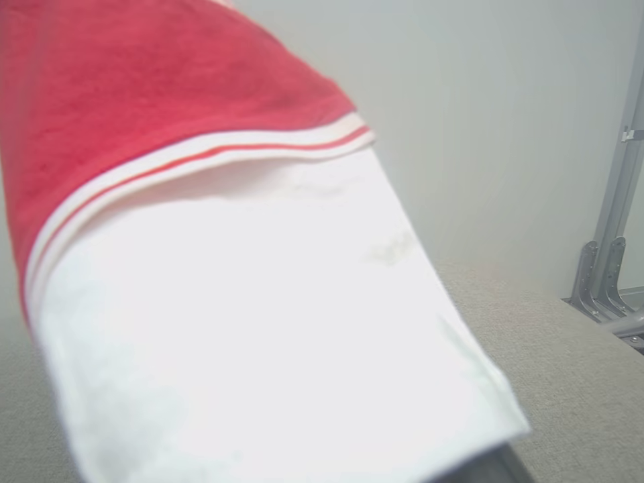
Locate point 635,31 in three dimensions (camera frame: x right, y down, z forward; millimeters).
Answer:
(610, -410, 667)

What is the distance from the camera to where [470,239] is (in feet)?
2.630

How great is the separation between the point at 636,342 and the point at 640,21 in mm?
643

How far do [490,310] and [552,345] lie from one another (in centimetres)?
6.9

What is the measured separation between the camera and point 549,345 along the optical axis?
0.305 m

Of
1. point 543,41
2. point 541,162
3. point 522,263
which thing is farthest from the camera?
point 522,263

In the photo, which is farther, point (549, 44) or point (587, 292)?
point (587, 292)

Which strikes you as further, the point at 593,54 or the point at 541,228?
the point at 541,228

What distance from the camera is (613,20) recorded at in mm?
660

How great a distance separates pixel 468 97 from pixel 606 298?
2.053ft

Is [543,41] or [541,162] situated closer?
[543,41]

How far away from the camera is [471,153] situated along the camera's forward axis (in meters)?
0.735

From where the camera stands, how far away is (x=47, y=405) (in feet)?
0.885

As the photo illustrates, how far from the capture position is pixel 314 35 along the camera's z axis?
2.123 feet

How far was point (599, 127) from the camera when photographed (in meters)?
0.726

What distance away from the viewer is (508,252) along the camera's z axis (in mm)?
817

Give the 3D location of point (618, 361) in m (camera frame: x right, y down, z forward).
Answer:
(0.256, 0.104, 0.282)

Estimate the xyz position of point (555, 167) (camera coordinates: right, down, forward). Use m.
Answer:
(0.508, -0.161, 0.751)

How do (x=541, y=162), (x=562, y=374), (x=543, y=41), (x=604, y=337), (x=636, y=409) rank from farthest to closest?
(x=541, y=162), (x=543, y=41), (x=604, y=337), (x=562, y=374), (x=636, y=409)

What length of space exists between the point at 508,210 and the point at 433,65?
1.172ft

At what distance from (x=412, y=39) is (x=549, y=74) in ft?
0.937

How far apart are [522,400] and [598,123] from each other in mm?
739

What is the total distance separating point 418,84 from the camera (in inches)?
26.97
